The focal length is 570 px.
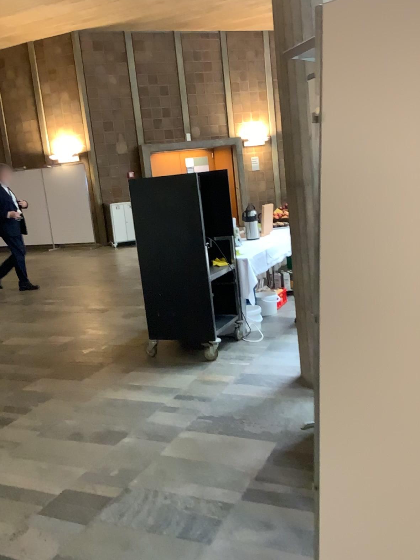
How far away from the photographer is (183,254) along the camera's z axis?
4.51 metres

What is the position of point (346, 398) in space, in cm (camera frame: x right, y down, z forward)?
(40, 34, 166)

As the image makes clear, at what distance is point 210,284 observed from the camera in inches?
191

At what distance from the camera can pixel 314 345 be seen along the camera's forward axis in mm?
3755

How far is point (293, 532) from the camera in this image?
2402mm

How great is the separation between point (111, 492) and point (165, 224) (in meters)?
2.24

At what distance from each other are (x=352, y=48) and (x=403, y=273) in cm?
57

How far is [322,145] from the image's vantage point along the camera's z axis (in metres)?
1.56

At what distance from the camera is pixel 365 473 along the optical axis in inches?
64.1

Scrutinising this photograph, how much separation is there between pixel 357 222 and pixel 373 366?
38cm

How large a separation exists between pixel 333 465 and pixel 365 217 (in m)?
0.81

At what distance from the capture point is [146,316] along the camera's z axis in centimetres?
486

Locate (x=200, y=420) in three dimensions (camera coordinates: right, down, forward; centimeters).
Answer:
(-6, 87, 356)

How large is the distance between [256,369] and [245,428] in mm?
1000

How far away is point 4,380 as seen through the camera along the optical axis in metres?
4.64

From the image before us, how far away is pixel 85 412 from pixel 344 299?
270 cm

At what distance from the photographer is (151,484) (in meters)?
2.89

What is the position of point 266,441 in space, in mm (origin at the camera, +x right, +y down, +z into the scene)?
(318, 904, 3206)
